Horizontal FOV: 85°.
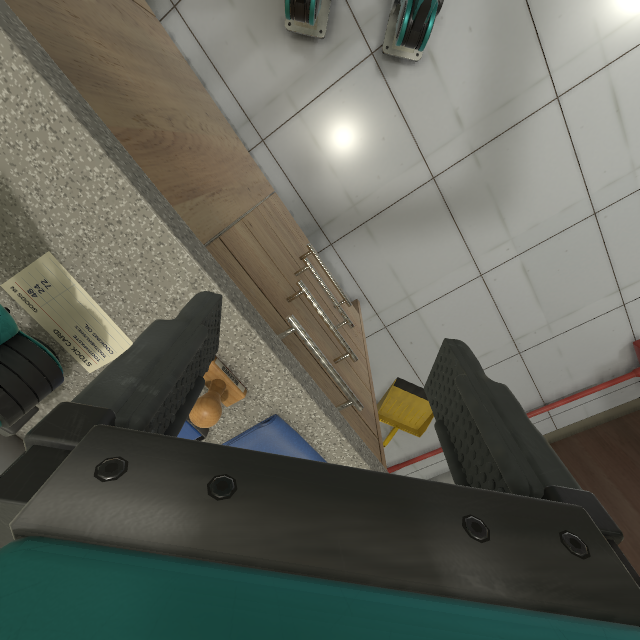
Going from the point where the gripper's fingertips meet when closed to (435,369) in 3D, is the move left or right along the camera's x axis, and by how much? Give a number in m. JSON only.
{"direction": "right", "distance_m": 0.046}

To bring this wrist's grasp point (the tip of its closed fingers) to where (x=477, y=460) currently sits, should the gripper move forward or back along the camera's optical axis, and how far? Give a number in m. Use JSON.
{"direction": "back", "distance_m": 0.047}

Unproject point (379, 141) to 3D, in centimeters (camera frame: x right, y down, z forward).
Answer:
(18.8, -56.4, 110.0)

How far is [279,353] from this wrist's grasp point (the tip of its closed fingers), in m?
0.259

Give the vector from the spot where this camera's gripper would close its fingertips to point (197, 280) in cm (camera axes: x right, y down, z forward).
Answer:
(-12.9, -5.1, 20.4)

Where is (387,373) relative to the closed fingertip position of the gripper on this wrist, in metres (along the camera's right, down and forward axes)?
(0.286, 0.219, 1.340)

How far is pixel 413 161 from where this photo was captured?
1.122 m

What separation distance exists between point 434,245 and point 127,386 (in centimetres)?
127.4

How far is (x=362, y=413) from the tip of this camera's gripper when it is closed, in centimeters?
57.1

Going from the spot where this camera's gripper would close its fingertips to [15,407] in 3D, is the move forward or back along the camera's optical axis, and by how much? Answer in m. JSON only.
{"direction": "forward", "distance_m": 0.111}

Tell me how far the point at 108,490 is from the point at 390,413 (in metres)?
1.625

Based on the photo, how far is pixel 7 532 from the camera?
0.062 meters

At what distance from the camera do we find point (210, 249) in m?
0.479

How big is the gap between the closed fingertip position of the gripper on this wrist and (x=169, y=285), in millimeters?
266

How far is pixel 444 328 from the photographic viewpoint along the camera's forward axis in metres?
1.387

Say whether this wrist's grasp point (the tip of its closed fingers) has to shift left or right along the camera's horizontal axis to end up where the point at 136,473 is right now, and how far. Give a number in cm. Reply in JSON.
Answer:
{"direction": "left", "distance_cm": 3.3}

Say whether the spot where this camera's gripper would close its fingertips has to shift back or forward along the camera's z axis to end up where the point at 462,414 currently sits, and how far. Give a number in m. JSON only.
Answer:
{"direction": "back", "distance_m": 0.031}

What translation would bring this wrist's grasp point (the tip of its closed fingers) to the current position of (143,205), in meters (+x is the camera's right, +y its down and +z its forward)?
(-0.169, -0.117, 0.172)

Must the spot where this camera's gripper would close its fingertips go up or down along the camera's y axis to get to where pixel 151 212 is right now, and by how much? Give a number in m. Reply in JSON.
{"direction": "up", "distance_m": 0.112}

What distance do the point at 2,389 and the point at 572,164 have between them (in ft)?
4.762
